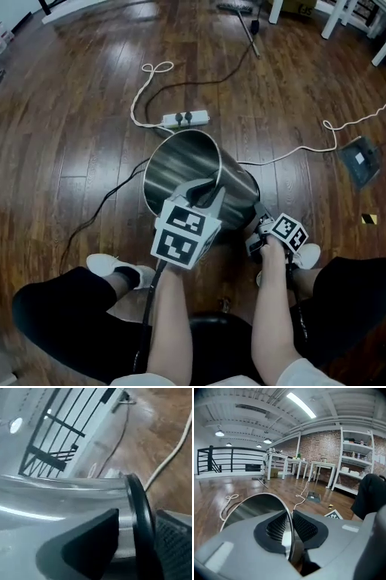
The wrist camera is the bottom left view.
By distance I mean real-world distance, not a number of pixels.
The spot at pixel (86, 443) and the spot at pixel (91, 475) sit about 172.5 centimetres from each other.
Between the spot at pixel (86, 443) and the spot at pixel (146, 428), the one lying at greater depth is the spot at pixel (86, 443).
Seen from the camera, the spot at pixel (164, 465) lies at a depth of 30.3 centimetres.
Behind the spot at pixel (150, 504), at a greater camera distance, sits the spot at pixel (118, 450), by 36.6 centimetres.
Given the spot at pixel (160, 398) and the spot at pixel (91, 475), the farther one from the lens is the spot at pixel (91, 475).
